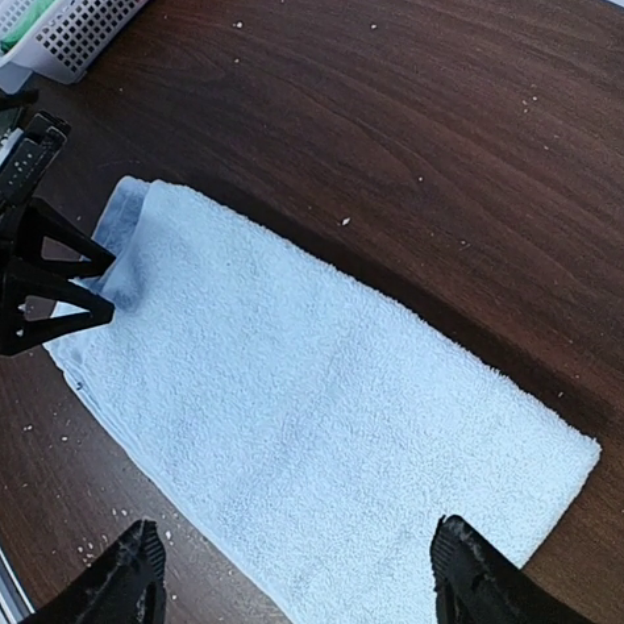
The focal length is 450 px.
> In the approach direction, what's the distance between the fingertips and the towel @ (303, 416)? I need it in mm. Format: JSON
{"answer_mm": 133}
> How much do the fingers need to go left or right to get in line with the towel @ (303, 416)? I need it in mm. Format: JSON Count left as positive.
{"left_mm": -5}
